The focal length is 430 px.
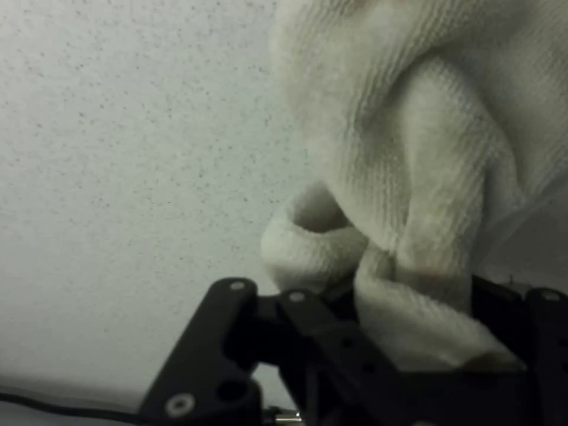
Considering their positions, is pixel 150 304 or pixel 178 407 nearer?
pixel 178 407

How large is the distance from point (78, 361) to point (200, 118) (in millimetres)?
373

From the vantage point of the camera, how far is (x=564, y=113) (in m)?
0.147

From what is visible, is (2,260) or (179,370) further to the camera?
(2,260)

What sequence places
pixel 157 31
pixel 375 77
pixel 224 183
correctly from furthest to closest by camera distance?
1. pixel 224 183
2. pixel 157 31
3. pixel 375 77

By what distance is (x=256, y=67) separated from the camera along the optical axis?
205 millimetres

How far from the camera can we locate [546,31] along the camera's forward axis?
143mm

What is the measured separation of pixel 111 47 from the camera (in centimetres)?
23.1

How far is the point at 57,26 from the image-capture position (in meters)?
0.235

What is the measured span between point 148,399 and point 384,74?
12.1cm

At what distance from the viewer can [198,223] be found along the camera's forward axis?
0.929 feet

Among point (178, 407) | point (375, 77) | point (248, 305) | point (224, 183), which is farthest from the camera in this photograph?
point (224, 183)

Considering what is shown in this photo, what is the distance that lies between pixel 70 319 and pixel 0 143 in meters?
0.195

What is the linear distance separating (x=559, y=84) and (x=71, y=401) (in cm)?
62.6

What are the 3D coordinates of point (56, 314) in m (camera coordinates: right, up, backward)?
(-0.218, -0.098, -0.434)

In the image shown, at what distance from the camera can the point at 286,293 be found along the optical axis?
12.5 cm

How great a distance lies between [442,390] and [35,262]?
15.27 inches

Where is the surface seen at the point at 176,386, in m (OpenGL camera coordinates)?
(-0.022, -0.035, -0.090)

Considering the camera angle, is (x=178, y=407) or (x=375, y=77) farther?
(x=375, y=77)

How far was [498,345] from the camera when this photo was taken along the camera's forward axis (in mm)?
112

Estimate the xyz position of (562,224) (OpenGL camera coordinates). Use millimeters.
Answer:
(135, -6, -202)

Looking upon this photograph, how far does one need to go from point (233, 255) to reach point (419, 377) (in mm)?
211

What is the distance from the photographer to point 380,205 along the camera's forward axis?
6.17 inches
